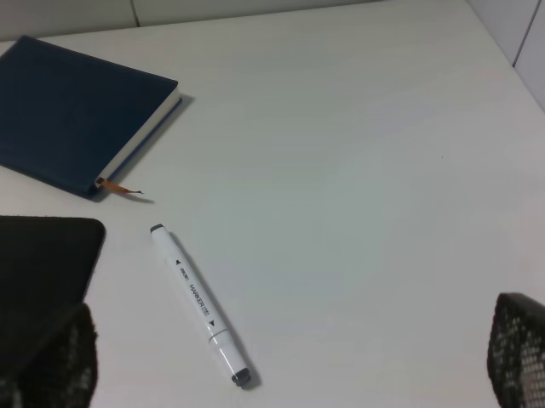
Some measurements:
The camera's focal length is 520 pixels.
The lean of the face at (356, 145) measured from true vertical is 90 degrees.
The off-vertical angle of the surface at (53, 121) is 88 degrees.
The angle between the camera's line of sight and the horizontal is 51 degrees.
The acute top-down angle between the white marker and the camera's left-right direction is 59 degrees.
